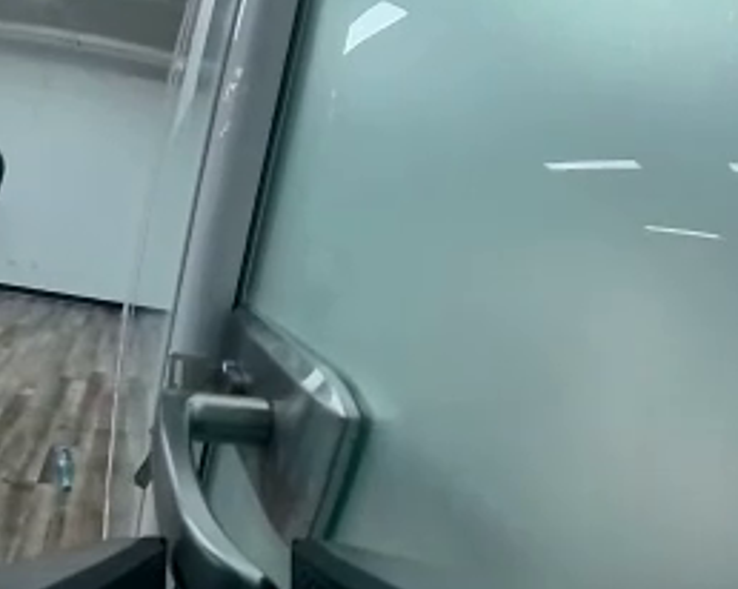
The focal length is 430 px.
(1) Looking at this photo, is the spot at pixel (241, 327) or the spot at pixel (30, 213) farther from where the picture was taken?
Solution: The spot at pixel (30, 213)
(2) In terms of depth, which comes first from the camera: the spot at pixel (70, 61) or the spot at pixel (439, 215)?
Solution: The spot at pixel (439, 215)
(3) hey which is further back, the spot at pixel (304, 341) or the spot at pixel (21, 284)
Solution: The spot at pixel (21, 284)
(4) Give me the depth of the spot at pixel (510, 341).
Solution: Approximately 12.5 cm
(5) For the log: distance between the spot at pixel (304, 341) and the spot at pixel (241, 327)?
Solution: Approximately 5.8 cm
